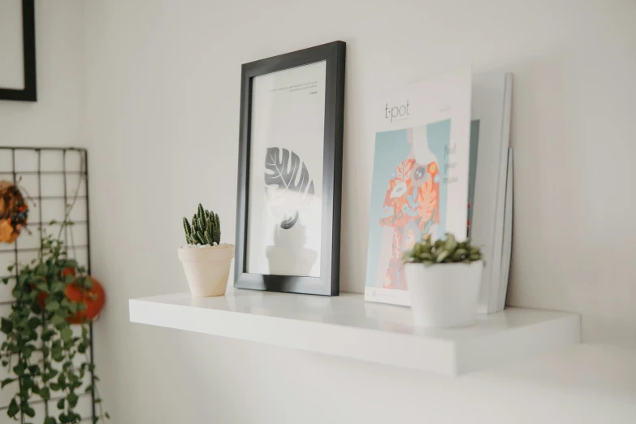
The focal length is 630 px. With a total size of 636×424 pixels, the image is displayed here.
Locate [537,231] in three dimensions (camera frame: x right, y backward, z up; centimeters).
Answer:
(32, -91, -3)

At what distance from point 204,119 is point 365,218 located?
0.54 m

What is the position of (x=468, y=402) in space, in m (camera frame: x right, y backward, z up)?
(0.24, -0.99, -0.30)

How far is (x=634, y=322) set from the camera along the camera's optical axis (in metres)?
0.81

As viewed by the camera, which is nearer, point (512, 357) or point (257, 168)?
point (512, 357)

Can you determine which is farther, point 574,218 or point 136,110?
point 136,110

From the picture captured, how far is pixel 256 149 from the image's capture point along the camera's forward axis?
4.31 feet

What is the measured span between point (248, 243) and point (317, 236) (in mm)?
191

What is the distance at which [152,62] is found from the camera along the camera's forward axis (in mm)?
1663

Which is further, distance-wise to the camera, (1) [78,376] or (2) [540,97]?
(1) [78,376]

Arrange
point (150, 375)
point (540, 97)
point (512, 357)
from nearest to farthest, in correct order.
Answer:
1. point (512, 357)
2. point (540, 97)
3. point (150, 375)

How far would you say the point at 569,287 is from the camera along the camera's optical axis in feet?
2.89

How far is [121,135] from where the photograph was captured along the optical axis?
1774 mm

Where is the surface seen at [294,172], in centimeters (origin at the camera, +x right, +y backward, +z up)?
(-5, -123, 8)

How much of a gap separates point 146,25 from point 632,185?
4.26ft

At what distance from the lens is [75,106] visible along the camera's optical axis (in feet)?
6.27

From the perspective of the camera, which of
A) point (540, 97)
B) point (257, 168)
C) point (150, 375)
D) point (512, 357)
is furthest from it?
point (150, 375)

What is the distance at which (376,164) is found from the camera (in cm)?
105

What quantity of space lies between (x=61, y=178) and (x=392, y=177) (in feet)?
4.03

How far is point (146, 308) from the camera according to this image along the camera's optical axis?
1159 mm

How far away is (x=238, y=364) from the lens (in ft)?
4.68

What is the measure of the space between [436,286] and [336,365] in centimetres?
48

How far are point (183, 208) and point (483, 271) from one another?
89 centimetres
